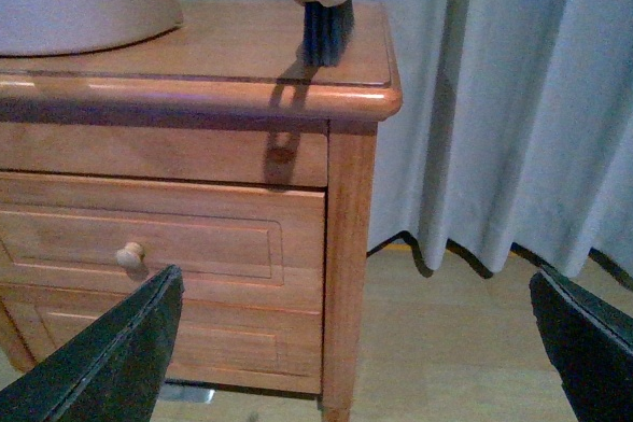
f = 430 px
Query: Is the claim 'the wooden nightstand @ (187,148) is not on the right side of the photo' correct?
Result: Yes
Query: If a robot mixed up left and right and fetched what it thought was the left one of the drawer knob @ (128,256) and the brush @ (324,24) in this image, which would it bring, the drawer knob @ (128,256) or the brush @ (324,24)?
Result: The brush
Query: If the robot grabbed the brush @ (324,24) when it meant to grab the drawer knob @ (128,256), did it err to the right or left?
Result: Right
